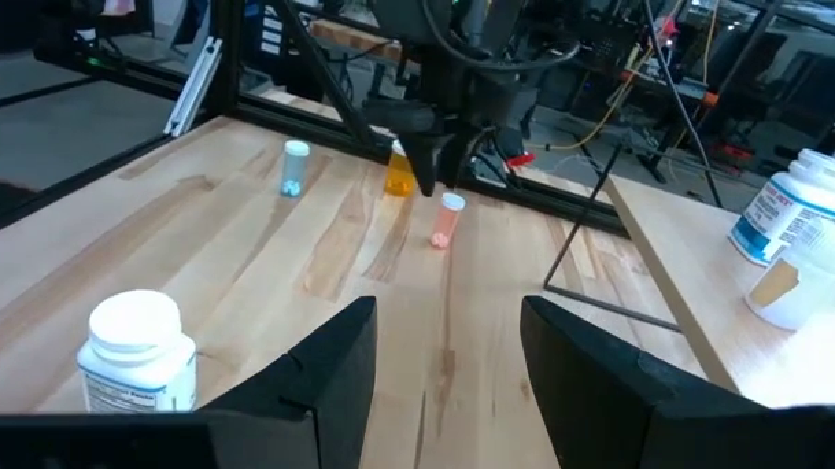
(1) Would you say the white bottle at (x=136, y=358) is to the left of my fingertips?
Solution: Yes.
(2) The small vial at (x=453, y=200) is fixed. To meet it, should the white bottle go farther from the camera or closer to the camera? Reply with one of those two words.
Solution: Farther.
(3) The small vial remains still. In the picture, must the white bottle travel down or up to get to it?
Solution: Up.
